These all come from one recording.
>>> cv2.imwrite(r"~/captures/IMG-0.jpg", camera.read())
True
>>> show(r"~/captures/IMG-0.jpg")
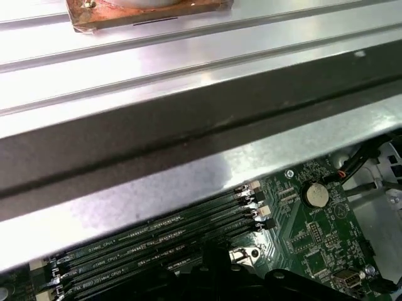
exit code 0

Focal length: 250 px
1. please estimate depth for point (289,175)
Somewhere near 0.207 meters.
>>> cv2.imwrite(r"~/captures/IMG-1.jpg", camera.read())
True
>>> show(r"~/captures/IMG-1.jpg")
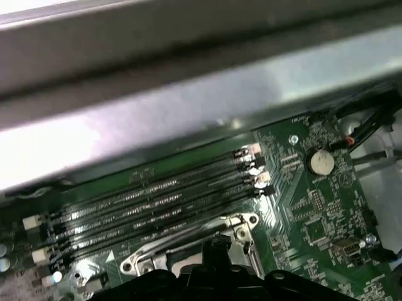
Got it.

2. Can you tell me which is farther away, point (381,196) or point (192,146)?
Point (381,196) is farther.
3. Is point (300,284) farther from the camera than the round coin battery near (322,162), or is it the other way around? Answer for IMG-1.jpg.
My answer is the round coin battery near (322,162).
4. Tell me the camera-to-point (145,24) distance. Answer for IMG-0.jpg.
It's roughly 0.234 meters from the lens.
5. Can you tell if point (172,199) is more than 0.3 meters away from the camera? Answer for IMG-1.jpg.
no
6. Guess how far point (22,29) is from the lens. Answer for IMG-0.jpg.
I'd say 0.215 meters.
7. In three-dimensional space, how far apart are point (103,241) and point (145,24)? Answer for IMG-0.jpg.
Roughly 0.194 meters in a straight line.
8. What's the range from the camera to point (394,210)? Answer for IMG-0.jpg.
Point (394,210) sits about 0.235 meters away.
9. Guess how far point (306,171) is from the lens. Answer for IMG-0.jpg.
0.213 meters.
